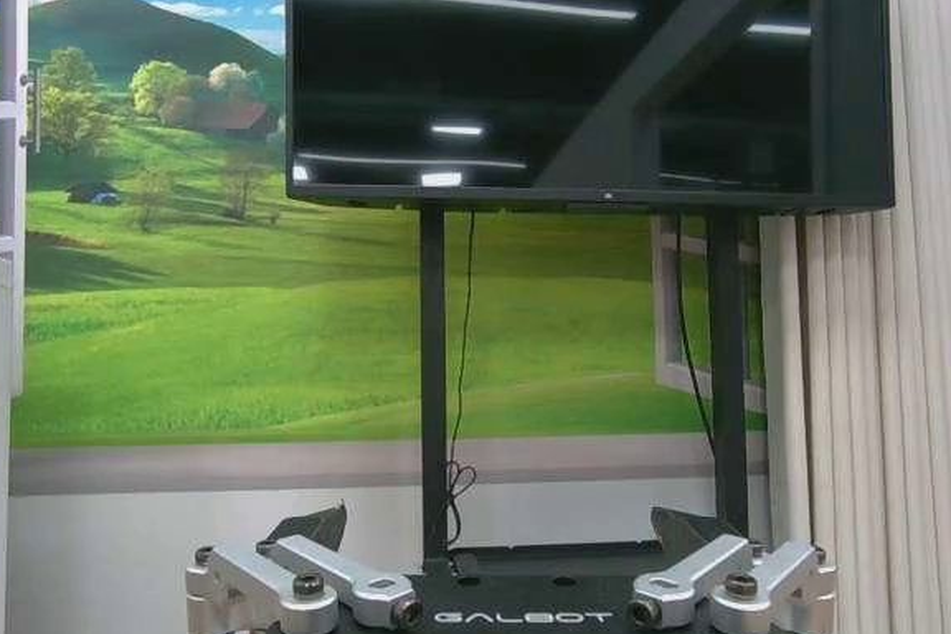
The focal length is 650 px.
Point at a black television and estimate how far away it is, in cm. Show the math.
Position in the image: (504, 89)
Endpoints: (288, 91), (889, 91)
Span in the image = 889 - 288 = 601 px
Physical span ~ 94.8 cm
Distance from the camera = focal length * physical span / span in the image = 650 * 94.8 / 601 = 102.5 cm
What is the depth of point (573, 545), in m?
1.15
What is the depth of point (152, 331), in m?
1.17
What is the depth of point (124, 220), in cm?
117.9
